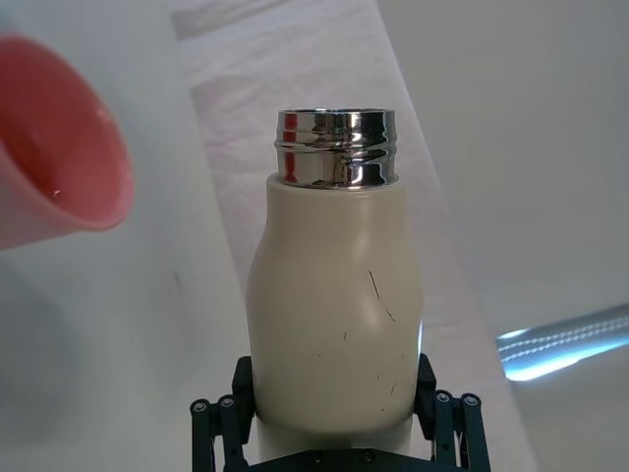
- What is the direct line distance between pixel (531, 161) and pixel (142, 216)? Give it in cm.
= 73.2
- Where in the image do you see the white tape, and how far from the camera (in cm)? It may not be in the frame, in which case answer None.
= None
- Say the depth of pixel (253, 244). Give it in cm.
= 58.7
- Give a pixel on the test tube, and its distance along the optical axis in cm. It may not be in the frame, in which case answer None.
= None
- Point to the thermos, then give the depth in cm. It may not be in the frame, in which case answer None.
= (334, 306), 12.6 cm
